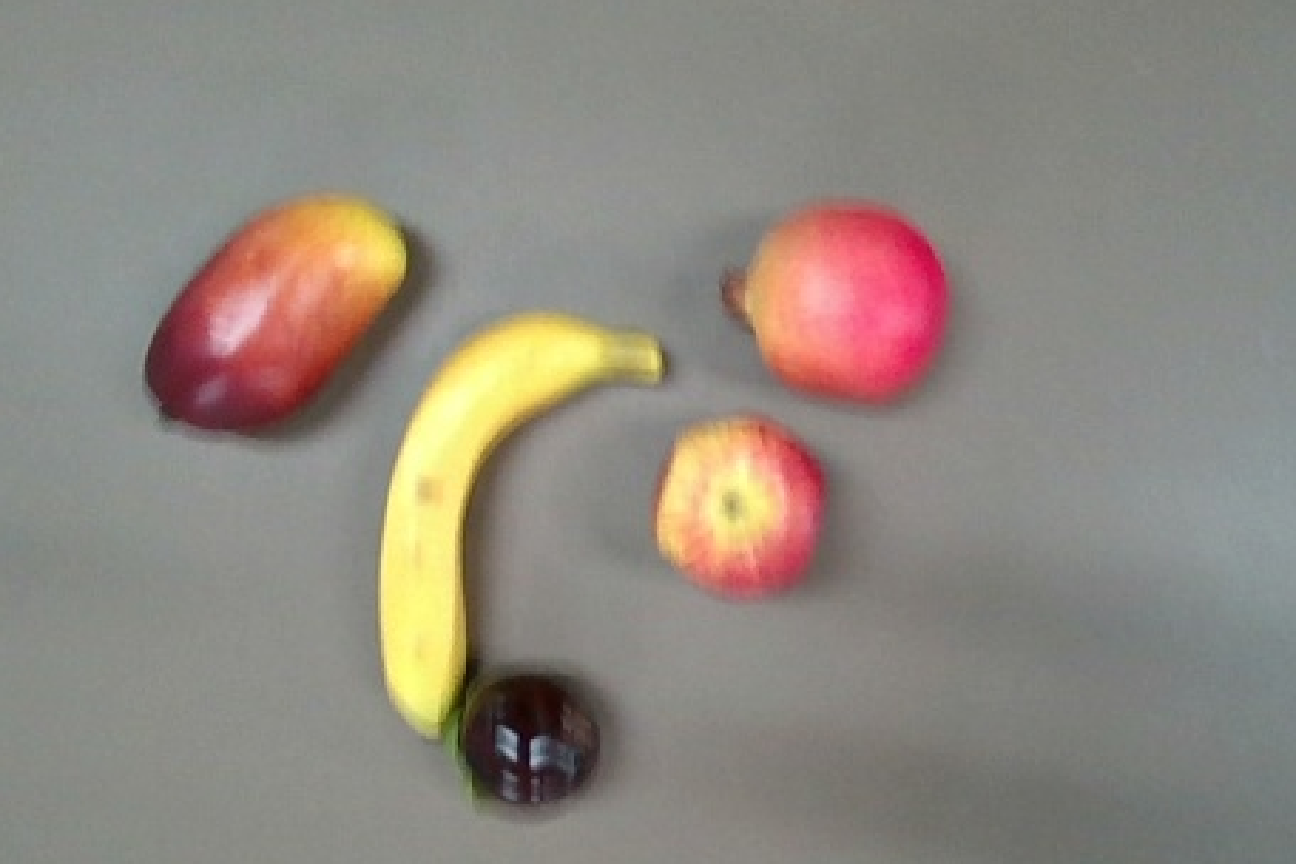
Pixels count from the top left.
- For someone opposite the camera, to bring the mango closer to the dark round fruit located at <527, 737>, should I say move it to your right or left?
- left
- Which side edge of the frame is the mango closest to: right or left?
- left
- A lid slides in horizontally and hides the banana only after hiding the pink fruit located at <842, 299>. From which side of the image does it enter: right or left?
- right
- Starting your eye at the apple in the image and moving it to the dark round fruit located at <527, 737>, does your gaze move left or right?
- left
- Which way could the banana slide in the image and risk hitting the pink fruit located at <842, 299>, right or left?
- right
